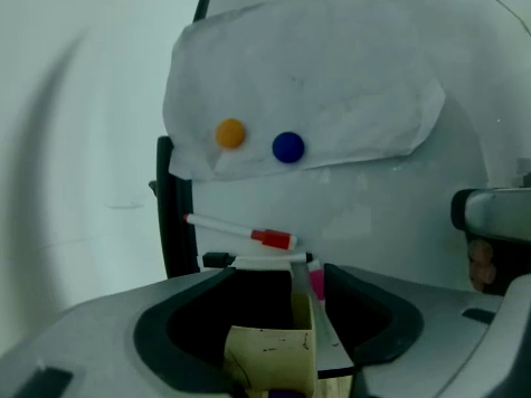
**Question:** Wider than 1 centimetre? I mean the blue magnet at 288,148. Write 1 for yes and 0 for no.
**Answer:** 1

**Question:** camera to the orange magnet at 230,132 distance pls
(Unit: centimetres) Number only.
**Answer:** 15.8

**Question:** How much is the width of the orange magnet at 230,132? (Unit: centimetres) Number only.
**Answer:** 3.1

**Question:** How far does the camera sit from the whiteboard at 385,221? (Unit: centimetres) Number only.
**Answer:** 15.0

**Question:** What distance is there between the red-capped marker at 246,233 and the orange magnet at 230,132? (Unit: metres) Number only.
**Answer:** 0.100

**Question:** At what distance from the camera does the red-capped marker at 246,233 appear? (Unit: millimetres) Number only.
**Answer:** 161

